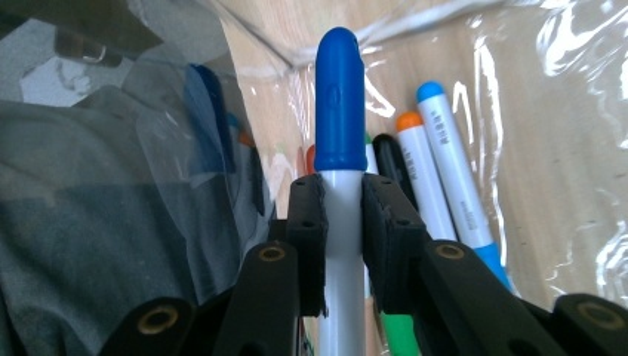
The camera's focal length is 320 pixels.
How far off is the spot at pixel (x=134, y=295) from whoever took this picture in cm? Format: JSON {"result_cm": 22.8}
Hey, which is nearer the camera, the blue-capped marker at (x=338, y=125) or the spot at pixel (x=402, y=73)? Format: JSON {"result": "blue-capped marker at (x=338, y=125)"}
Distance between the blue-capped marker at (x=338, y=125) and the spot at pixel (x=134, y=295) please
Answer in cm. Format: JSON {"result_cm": 21.7}
